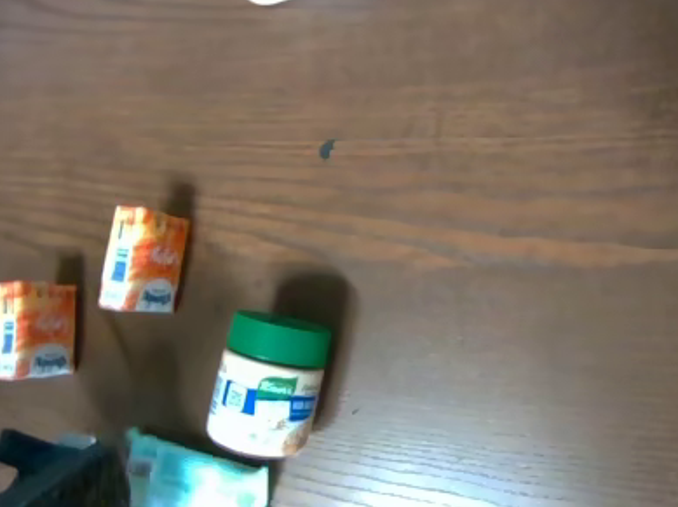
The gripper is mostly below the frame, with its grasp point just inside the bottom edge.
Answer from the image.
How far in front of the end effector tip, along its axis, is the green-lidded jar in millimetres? 229
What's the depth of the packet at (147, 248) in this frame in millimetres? 404
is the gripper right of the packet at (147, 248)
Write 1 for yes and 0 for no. 1
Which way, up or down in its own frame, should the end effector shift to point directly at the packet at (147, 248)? down
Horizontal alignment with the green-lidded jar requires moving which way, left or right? left
